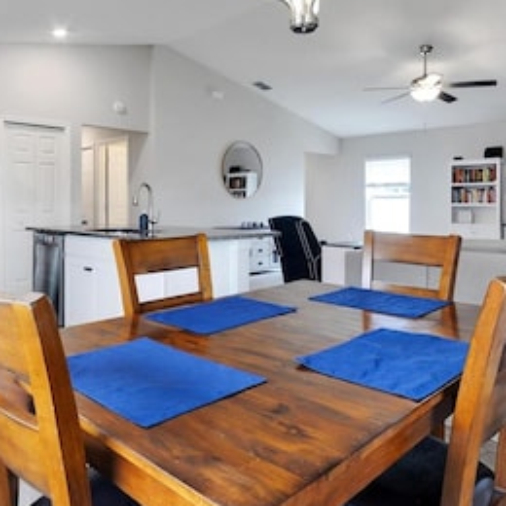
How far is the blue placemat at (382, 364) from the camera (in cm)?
122.4
